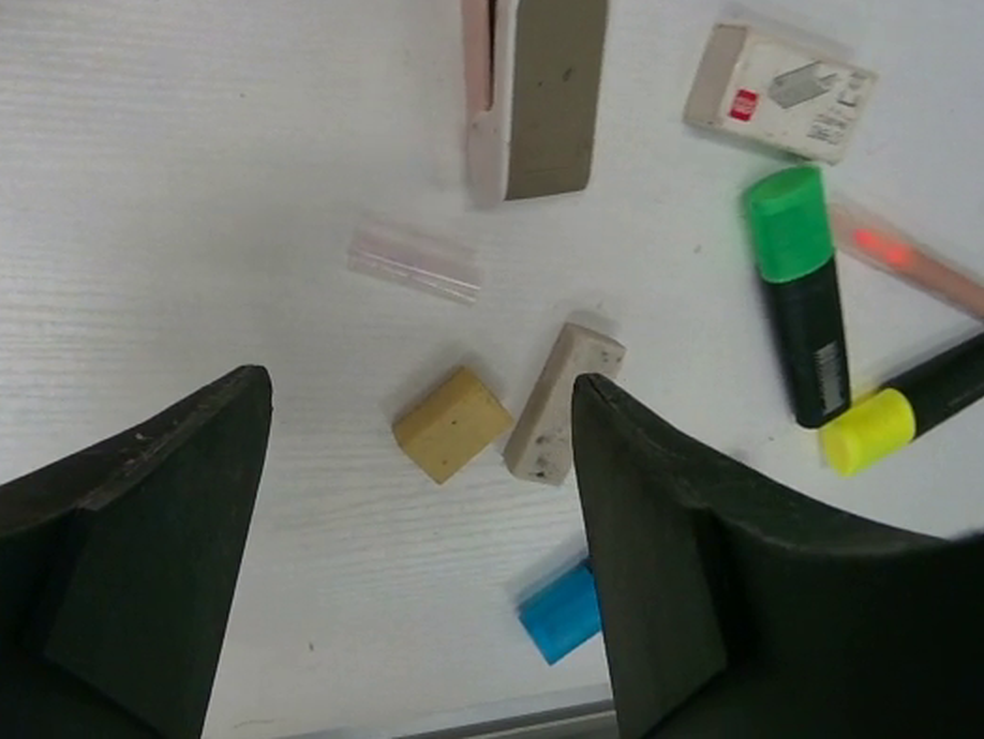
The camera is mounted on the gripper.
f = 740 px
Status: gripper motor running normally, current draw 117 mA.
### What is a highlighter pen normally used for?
Marking important text

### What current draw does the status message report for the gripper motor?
The reported current draw is 117 mA.

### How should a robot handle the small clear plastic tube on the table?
Grip it gently to avoid crushing it

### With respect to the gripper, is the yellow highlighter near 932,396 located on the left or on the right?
right

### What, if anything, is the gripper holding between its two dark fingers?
The gripper is not holding anything, as its fingers are open.

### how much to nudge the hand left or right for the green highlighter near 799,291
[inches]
right by 4.9

